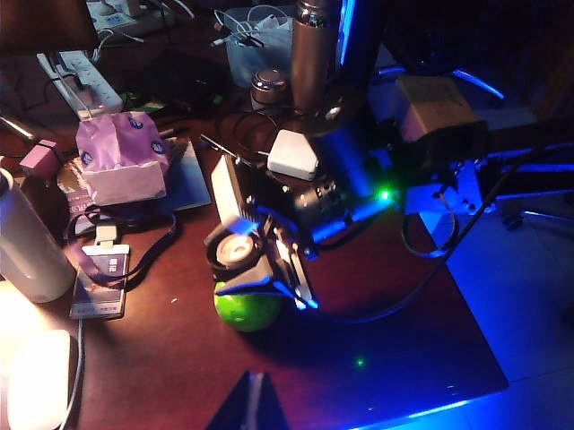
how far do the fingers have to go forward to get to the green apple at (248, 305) 28.7 centimeters forward.
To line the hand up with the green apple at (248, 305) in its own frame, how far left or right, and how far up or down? The gripper should go 4.5 centimeters left and 23.0 centimeters down.
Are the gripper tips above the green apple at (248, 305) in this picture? No.
